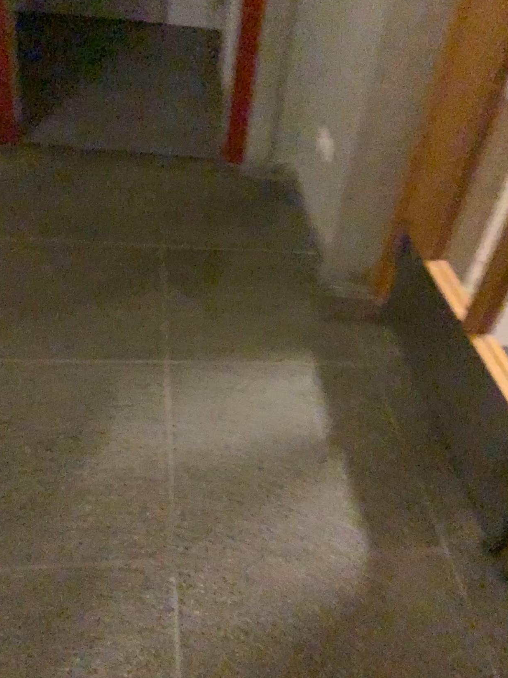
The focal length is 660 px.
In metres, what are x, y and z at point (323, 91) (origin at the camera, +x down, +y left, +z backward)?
(-1.02, -0.28, -2.70)

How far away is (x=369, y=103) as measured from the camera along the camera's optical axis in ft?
6.95

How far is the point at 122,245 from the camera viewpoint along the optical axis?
8.32 feet

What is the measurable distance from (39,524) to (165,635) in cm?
41

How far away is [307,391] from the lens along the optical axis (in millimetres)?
2046

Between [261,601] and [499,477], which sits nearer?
[261,601]

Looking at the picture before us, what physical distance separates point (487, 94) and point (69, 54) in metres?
3.19

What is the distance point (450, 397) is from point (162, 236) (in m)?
1.31

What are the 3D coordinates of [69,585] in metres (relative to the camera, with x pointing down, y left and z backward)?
(0.54, 0.40, -1.45)

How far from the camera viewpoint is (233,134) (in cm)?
314

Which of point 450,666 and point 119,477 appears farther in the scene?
point 119,477

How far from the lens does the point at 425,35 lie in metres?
1.95

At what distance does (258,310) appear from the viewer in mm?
2337

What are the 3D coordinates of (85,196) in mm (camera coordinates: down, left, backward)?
(-607, 718, -2794)

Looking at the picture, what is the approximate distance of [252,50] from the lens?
291 centimetres

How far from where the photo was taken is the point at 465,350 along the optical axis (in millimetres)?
1823

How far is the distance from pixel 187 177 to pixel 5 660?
2237mm

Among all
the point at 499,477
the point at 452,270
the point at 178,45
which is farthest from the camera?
the point at 178,45

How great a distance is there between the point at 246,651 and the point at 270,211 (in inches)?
76.8

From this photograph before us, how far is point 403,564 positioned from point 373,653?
0.25 metres

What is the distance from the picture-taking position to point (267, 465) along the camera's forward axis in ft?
5.88

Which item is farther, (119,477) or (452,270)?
(452,270)

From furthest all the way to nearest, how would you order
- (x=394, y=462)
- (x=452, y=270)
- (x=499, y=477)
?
(x=452, y=270)
(x=394, y=462)
(x=499, y=477)
